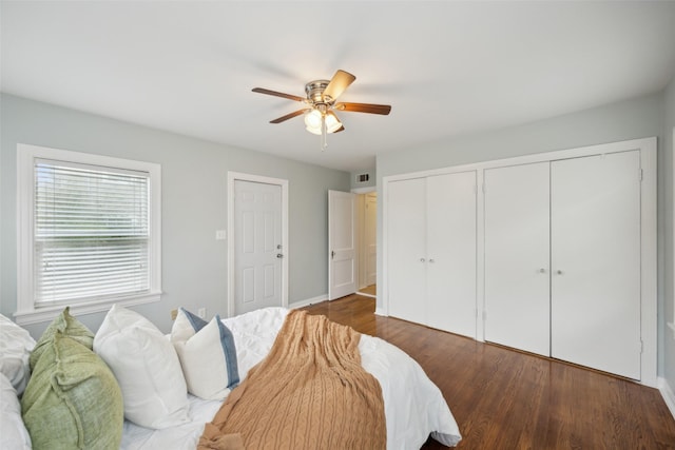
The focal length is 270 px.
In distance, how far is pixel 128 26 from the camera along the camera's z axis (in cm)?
146

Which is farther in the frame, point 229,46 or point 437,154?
point 437,154

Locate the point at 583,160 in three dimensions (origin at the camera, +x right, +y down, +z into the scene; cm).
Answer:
(226, -59, 250)

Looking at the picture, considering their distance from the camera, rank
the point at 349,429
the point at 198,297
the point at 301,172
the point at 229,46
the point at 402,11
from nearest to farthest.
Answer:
the point at 349,429
the point at 402,11
the point at 229,46
the point at 198,297
the point at 301,172

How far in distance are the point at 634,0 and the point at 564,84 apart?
2.59 ft

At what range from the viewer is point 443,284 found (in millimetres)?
3365

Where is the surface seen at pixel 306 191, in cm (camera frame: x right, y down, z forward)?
(-51, -55, 443)

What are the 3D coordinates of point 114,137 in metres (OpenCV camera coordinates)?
(-2.19, -0.86, 2.67)

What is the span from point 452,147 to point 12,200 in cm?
421

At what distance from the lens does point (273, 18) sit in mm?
1406

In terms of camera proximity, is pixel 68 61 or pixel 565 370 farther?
pixel 565 370

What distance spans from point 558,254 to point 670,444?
4.68 feet

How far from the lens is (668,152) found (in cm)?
205

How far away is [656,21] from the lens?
1.43 m

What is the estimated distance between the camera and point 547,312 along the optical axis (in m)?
2.68

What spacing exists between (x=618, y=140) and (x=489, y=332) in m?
2.17

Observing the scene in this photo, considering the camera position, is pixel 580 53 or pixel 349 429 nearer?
pixel 349 429

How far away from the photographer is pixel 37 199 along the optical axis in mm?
2291

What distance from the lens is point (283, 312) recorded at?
2.34 metres

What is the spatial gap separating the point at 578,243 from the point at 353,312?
2.78m

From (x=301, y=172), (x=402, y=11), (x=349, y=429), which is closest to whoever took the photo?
(x=349, y=429)

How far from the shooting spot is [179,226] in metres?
3.09

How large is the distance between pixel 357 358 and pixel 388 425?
34 centimetres
